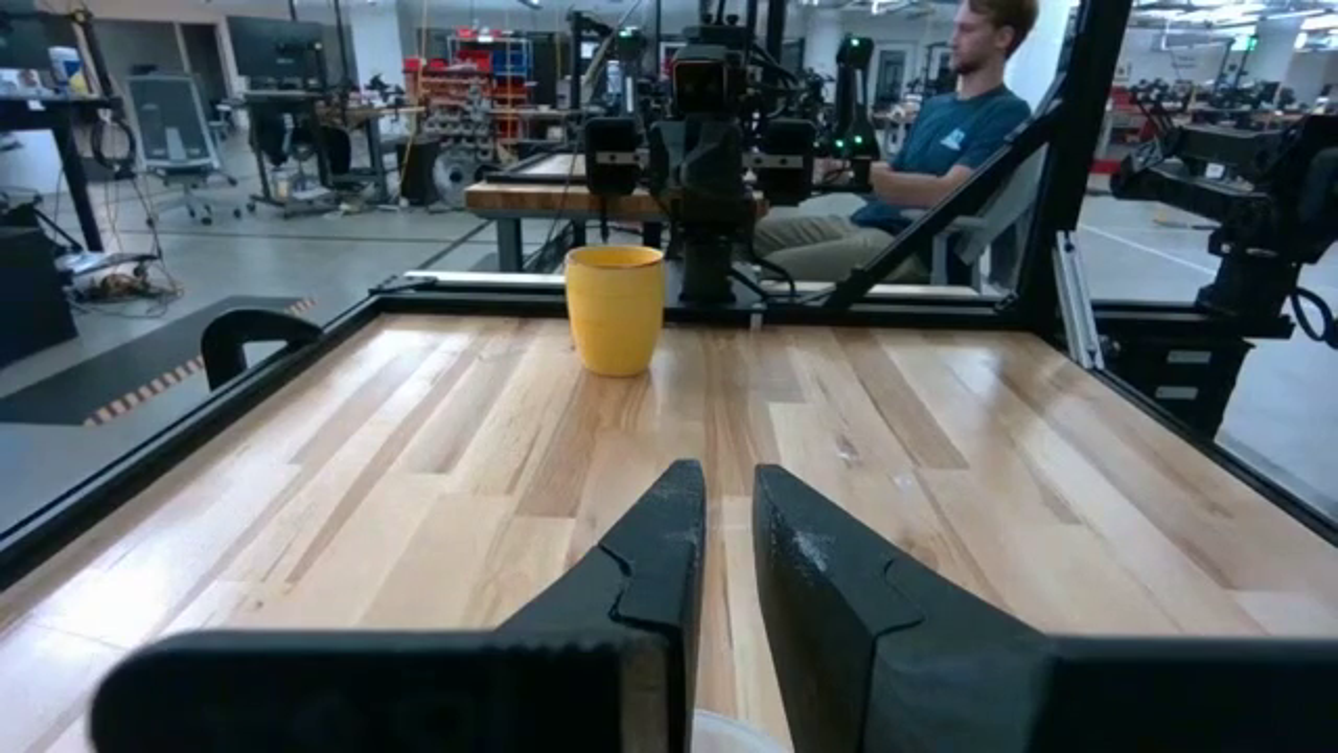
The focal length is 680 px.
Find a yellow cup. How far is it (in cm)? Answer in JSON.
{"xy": [615, 272], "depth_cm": 58.6}
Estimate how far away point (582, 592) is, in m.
0.066
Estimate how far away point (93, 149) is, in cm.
426.6
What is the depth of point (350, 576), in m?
0.370
